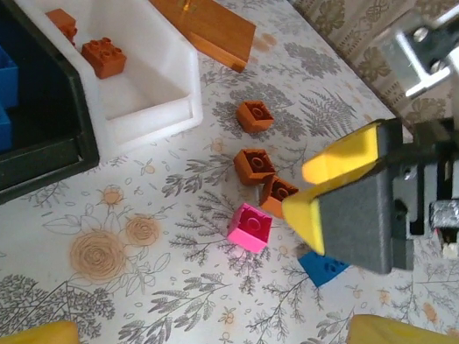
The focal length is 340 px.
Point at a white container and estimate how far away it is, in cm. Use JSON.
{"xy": [158, 57], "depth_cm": 32.8}
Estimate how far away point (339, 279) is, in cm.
34.2
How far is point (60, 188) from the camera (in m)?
0.266
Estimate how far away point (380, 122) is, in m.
0.245
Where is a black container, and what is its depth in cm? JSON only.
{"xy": [55, 146], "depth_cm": 23.1}
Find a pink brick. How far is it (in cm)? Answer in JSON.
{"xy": [250, 227], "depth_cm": 29.9}
